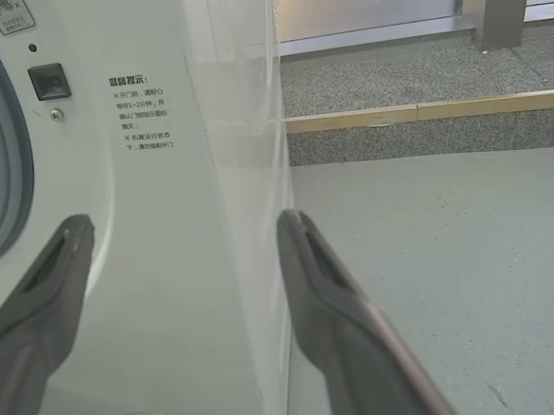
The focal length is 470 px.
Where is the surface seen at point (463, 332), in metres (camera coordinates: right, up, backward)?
(0.245, -0.167, -0.708)

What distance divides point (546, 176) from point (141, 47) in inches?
36.23

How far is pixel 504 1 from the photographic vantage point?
43.21 inches

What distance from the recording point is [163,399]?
44.6cm

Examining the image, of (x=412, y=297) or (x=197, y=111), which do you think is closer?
(x=197, y=111)

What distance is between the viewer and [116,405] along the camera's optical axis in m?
0.460

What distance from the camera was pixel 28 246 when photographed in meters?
0.370

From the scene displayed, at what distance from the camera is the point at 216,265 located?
338mm

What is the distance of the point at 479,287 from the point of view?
76.9cm

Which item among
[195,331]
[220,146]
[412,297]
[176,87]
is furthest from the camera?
[412,297]

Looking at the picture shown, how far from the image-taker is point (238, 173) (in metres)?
0.346

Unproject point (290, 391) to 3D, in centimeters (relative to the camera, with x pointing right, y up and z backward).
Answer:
(1.3, -23.9, -64.7)

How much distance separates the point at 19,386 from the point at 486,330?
725 mm

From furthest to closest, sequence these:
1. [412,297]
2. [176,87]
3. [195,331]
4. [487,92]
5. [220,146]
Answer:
[487,92], [412,297], [195,331], [220,146], [176,87]

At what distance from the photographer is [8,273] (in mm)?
394

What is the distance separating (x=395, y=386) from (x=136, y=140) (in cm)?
23.8

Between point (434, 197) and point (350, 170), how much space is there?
0.179 metres

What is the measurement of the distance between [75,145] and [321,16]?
1066mm

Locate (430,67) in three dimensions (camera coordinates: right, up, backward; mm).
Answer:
(344, 319, -1120)

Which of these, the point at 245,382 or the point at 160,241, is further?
the point at 245,382

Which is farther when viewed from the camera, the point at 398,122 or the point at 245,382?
the point at 398,122

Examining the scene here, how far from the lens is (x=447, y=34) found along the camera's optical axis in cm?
118.3

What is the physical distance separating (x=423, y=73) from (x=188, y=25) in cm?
96.1
